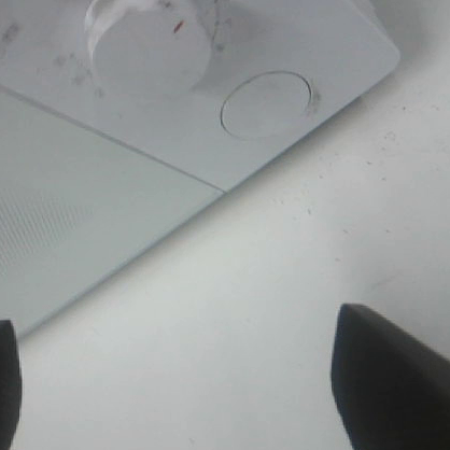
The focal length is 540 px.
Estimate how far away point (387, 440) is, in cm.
9.9
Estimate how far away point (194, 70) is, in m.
0.168
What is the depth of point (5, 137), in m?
0.206
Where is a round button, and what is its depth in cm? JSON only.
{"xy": [265, 104], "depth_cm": 20.8}
